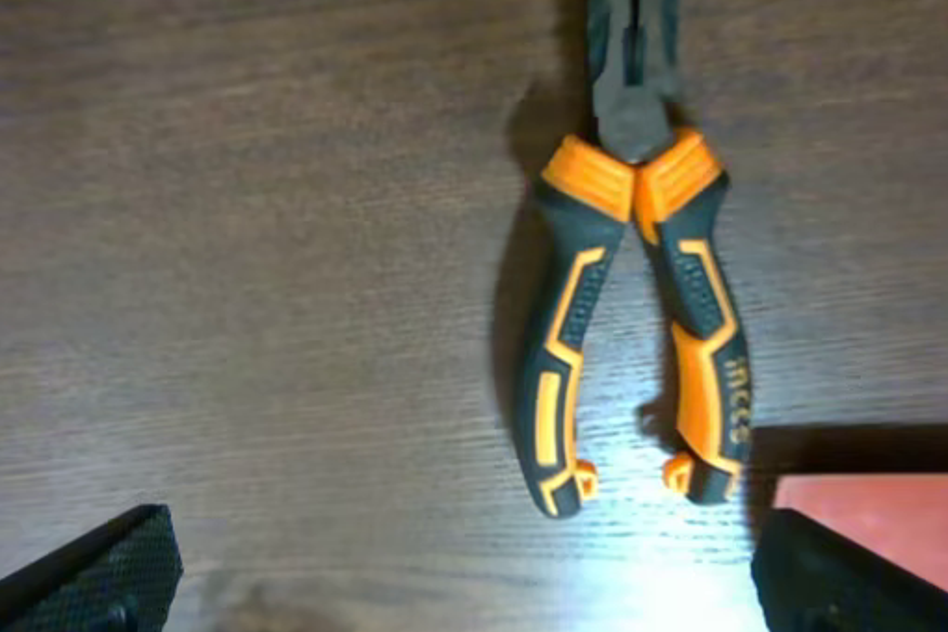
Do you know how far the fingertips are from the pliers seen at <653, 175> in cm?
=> About 8.7cm
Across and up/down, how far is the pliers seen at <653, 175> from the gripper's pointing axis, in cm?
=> Right by 4.2cm, then up by 4.4cm
